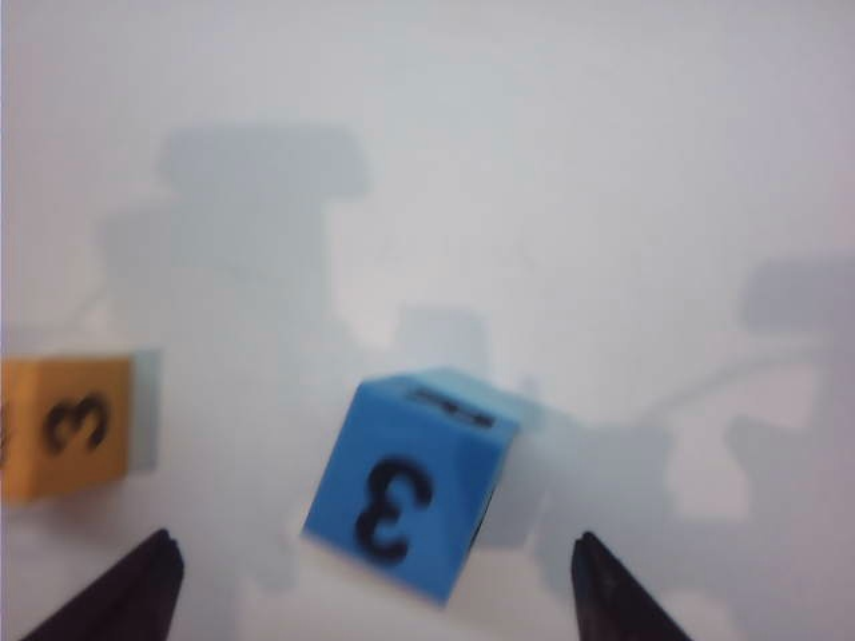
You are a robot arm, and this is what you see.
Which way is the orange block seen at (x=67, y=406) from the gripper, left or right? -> left
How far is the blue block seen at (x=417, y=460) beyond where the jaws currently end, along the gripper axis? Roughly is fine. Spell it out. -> seven centimetres
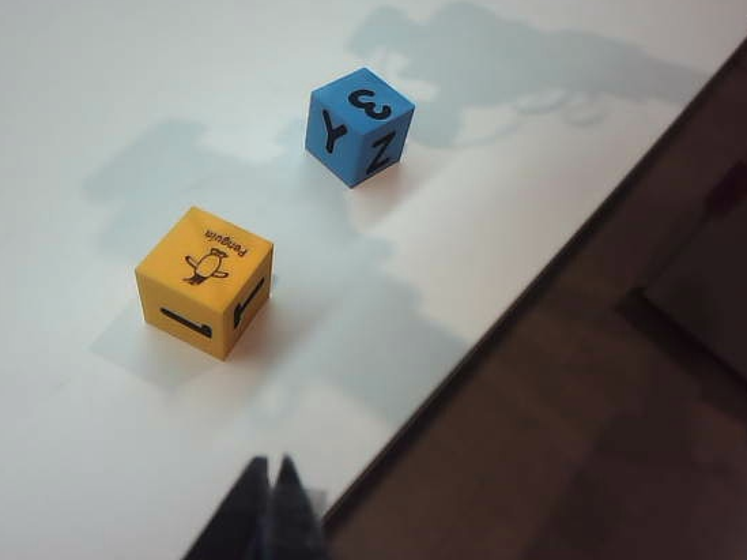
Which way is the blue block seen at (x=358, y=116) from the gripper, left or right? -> right
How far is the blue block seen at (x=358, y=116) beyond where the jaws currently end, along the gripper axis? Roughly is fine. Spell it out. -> thirty-two centimetres
